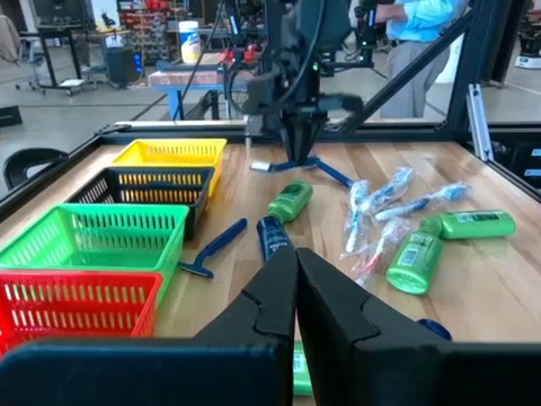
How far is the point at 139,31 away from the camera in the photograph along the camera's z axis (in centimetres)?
416.1

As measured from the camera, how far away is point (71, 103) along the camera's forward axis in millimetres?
4523

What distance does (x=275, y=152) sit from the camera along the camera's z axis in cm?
70.2

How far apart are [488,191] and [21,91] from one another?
5.833 meters

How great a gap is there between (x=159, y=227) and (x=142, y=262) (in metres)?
0.042

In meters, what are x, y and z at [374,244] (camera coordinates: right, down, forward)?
(0.117, 0.046, 0.413)

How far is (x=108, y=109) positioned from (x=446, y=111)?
4.189 metres

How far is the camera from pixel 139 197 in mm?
509

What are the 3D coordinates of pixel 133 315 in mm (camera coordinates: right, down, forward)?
(-114, 93, 297)

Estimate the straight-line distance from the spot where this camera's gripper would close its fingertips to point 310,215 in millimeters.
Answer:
374

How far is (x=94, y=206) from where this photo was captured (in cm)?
39.1

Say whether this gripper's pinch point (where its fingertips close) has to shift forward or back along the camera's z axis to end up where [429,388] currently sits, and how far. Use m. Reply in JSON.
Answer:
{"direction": "back", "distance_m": 0.072}

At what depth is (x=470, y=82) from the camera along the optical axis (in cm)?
68.4

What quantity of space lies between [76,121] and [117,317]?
4293 mm

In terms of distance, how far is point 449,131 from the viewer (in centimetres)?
73.4

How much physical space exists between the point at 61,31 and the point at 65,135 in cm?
155.4

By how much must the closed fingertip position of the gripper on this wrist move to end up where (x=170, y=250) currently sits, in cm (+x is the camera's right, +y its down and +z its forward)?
(-9.9, 2.4, 22.4)

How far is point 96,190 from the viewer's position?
0.469 m

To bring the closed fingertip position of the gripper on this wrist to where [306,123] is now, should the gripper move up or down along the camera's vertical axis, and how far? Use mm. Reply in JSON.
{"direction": "up", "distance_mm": 128}

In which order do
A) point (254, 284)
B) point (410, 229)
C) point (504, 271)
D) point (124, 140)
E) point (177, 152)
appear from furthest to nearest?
point (124, 140), point (177, 152), point (410, 229), point (504, 271), point (254, 284)

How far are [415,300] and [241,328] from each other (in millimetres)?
316

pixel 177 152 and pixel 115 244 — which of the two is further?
pixel 177 152

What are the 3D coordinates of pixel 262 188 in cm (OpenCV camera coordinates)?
(-1.4, -2.1, 56.1)

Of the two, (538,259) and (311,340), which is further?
(538,259)

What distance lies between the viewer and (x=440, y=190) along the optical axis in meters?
0.520

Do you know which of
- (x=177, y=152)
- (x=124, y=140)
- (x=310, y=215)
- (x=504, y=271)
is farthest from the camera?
(x=124, y=140)

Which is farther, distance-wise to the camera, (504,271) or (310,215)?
(310,215)
